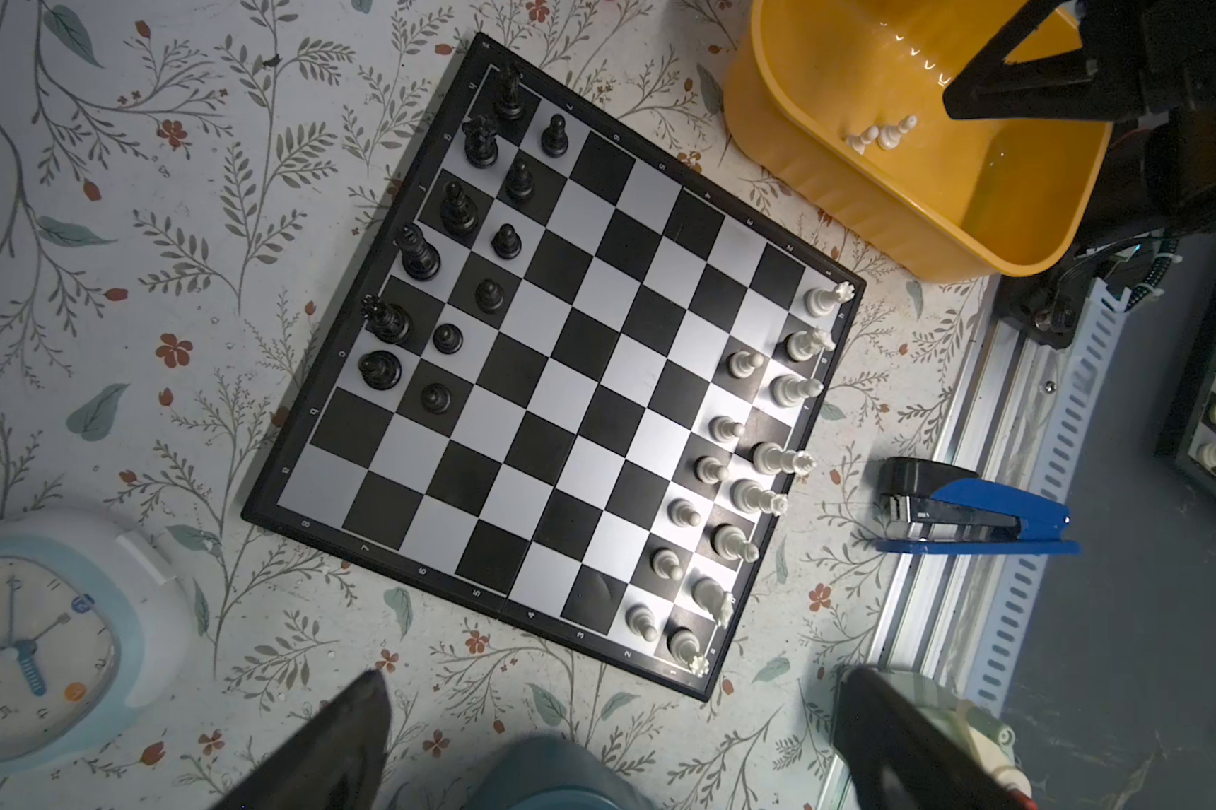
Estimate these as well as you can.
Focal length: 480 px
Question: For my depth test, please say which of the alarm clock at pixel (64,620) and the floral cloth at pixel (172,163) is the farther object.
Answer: the floral cloth

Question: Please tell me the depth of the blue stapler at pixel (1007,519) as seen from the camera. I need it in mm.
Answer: 340 mm

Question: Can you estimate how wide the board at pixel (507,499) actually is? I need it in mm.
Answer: 258 mm

